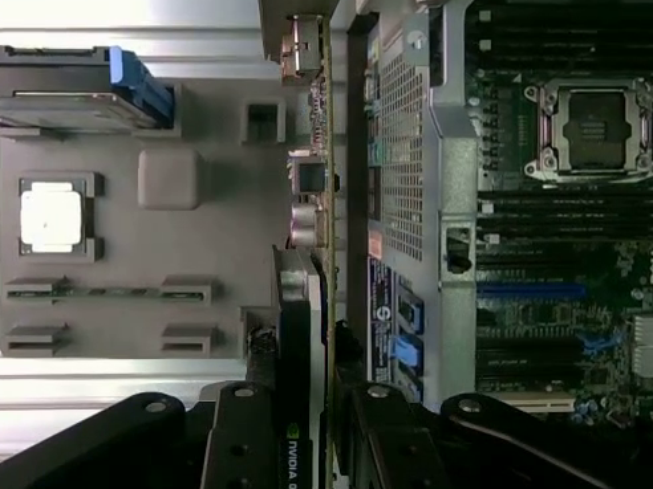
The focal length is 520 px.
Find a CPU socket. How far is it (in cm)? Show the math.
Location: (595, 122)
Edges: (538, 131), (652, 131)
Apparent span = 652 - 538 = 114 px
True span ≈ 8.5 cm
Distance = focal length * true span / apparent span = 520 * 8.5 / 114 = 38.8 cm
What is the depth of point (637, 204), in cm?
38.0
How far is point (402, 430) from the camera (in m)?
0.091
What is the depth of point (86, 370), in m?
0.395
